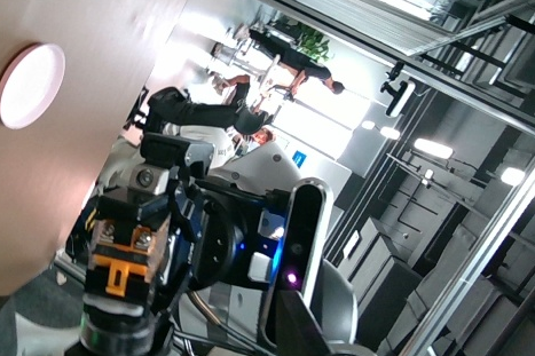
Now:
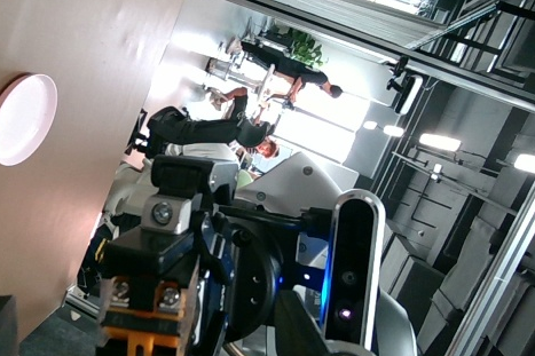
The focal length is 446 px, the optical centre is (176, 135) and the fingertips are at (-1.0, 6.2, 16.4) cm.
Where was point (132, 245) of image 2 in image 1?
[120, 198]
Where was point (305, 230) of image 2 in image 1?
[266, 207]
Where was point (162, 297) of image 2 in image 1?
[138, 238]
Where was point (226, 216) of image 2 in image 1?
[200, 188]
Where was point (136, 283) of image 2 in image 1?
[120, 225]
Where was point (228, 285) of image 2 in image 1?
[195, 243]
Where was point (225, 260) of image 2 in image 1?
[193, 221]
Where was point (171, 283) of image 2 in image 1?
[146, 228]
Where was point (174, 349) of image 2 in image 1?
[143, 276]
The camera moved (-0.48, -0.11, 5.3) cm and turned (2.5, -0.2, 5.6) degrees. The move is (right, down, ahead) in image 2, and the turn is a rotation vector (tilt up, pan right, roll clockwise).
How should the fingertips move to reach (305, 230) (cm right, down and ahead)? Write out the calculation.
Same point in image 1: (266, 207)
Lens distortion: small
Corrected for the turn = (266, 207) rotated by (-2.5, 0.2, -5.6) degrees = (276, 218)
Shift in x = 276 - 305 = -29 px
Pixels from centre = 276 - 176 = 100 px
Depth = (focal length * move right - pixels from centre * move ahead) / shift = (446 * (-0.48) - 100 * 5.3) / (-29) = (-214.08 - 530) / (-29) = -744.08 / (-29) = 25.7 cm
Right of the camera = (x - centre x) * depth / focal length = (305 - 176) * 25.7 / 446 = 7.4 cm
Down from the camera = (y - centre y) * depth / focal length = (230 - 135) * 25.7 / 446 = 5.5 cm
From the fingertips = (right, down, depth) - fingertips = (7.4, 5.5, 25.7) - (-1.0, 6.2, 16.4) = (8.4, -0.7, 9.3) cm
Between the fingers? no
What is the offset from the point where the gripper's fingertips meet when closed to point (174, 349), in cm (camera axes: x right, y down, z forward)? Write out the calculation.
Same point in image 1: (143, 276)
Lens distortion: small
Corrected for the turn = (143, 276) rotated by (-2.5, 0.2, -5.6) degrees = (159, 300)
Shift in y = 300 - 349 = -49 px
Pixels from centre = 300 - 135 = 165 px
Depth = (focal length * move down - pixels from centre * move ahead) / shift = (446 * (-0.11) - 165 * 5.3) / (-49) = (-49.06 - 874.5) / (-49) = -923.56 / (-49) = 18.8 cm
Right of the camera = (x - centre x) * depth / focal length = (174 - 176) * 18.8 / 446 = -0.1 cm
Down from the camera = (y - centre y) * depth / focal length = (349 - 135) * 18.8 / 446 = 9.0 cm
From the fingertips = (right, down, depth) - fingertips = (-0.1, 9.0, 18.8) - (-1.0, 6.2, 16.4) = (0.9, 2.8, 2.4) cm
Between the fingers? no
